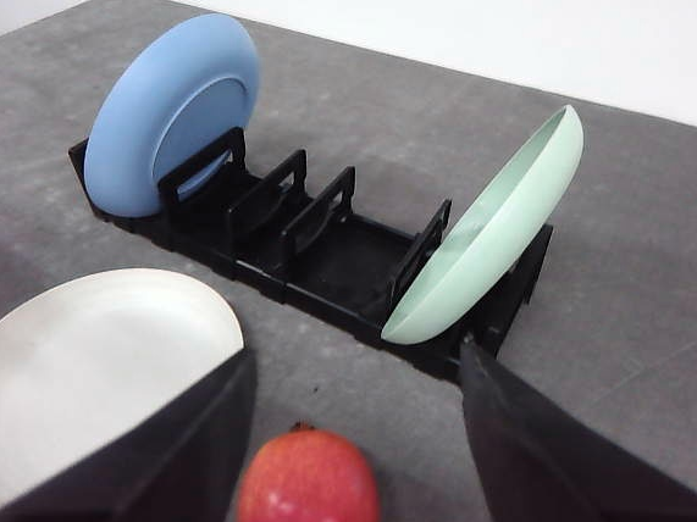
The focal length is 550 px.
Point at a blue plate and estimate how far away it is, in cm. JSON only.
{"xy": [191, 85], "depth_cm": 41.3}
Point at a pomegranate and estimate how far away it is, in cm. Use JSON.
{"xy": [310, 477], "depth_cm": 28.1}
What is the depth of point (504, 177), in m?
0.42
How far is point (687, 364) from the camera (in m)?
0.42
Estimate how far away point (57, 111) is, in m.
0.68
